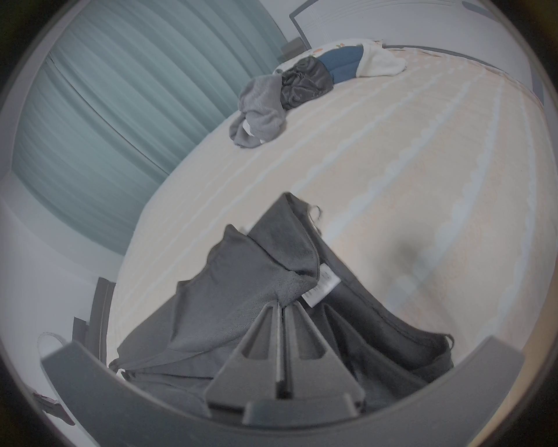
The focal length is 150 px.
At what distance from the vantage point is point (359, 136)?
176 millimetres

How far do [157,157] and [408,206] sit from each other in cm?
178.8

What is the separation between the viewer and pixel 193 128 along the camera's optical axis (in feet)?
3.715

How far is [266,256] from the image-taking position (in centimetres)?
13.3

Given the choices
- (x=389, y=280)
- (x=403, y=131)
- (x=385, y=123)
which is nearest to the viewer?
(x=389, y=280)

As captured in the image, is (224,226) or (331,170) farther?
(224,226)

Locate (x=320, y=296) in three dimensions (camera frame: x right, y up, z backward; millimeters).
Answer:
(30, -54, -103)

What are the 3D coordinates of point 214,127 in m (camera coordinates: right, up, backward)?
(-0.606, 0.895, -1.200)

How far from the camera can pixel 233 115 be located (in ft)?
2.914

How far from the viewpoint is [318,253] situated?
11.8cm

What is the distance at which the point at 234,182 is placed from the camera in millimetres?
282

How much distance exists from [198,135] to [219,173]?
48.75 inches

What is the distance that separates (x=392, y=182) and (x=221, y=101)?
1557mm

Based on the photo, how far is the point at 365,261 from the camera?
0.350ft

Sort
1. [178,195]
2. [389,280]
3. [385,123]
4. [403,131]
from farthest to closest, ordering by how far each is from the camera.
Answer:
[178,195], [385,123], [403,131], [389,280]

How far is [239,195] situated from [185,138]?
1.434 m

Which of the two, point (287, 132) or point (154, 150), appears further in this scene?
point (154, 150)

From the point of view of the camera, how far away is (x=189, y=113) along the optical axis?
1039 mm

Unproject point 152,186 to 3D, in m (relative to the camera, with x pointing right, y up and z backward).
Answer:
(-1.367, 0.393, -1.299)

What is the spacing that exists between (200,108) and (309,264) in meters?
1.589

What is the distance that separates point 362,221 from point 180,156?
1.658m

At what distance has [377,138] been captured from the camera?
0.157m

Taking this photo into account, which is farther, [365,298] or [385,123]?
[385,123]
